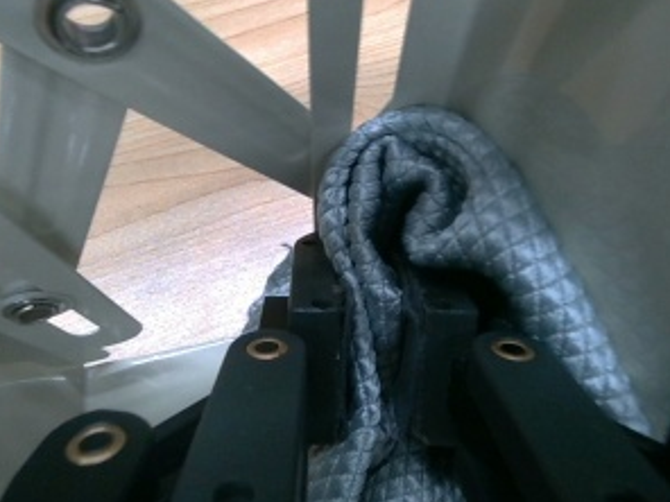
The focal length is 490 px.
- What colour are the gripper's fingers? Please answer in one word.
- Black
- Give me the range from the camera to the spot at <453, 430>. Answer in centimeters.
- 7.8 cm.
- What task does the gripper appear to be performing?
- The gripper appears to be handling a piece of cloth in a container.
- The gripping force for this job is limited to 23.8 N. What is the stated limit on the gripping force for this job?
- The gripping force is limited to 23.8 N.
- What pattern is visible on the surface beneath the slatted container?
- Light wood grain
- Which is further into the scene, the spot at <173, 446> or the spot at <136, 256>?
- The spot at <136, 256>.
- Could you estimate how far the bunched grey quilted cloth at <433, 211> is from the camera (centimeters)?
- 9.0 cm.
